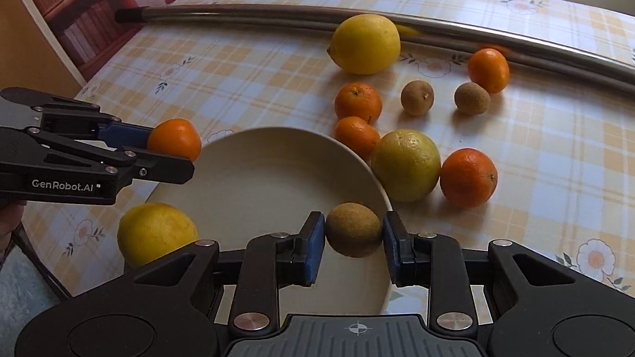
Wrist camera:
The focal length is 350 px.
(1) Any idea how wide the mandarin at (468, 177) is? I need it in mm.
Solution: 38 millimeters
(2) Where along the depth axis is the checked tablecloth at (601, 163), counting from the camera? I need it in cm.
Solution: 21.9 centimeters
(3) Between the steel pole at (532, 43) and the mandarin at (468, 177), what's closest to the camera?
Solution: The mandarin
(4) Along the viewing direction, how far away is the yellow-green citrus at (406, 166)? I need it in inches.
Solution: 8.3 inches
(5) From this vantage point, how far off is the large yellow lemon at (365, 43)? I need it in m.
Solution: 0.290 meters
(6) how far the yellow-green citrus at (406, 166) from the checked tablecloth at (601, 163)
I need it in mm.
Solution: 162 millimeters
